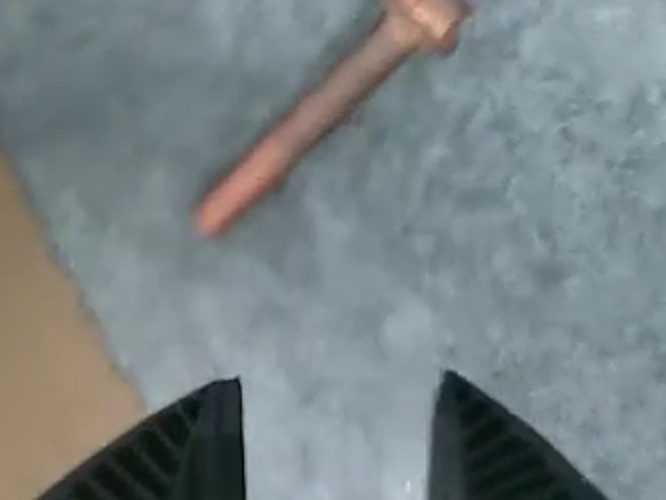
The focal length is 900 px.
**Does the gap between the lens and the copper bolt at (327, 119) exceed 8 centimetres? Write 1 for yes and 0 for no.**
1

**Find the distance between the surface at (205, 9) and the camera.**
19.8 centimetres

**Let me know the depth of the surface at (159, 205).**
21.5 centimetres

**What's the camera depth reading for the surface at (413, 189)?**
19.8 centimetres

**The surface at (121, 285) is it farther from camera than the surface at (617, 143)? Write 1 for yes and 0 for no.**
1

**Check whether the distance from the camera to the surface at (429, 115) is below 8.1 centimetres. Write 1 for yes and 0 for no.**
0

